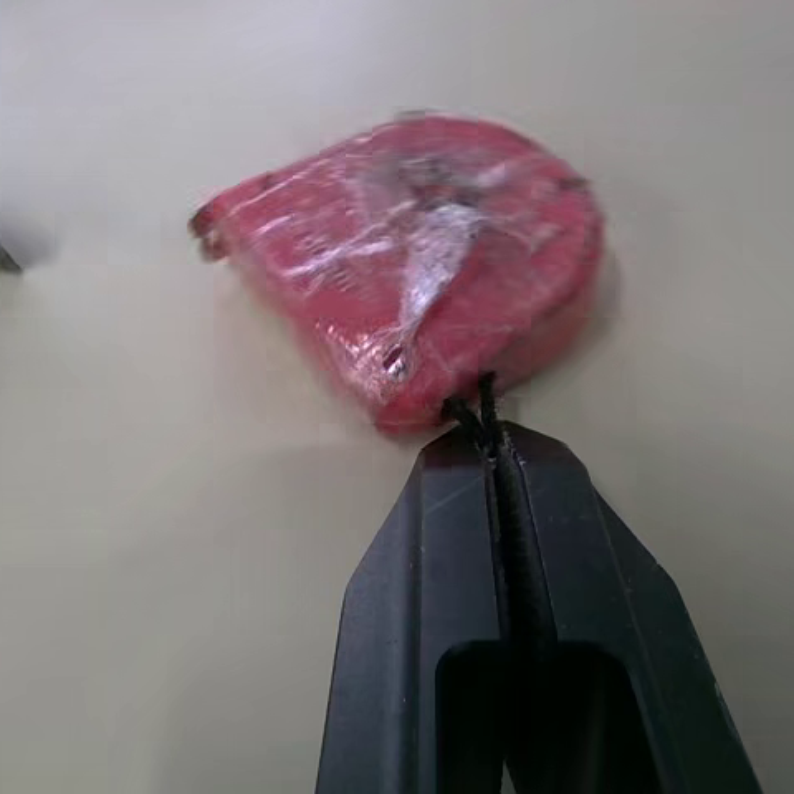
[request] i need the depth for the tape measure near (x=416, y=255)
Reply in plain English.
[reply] Depth: 10.1 centimetres.
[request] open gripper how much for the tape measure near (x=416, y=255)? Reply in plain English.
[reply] Probably around 5.5 centimetres.
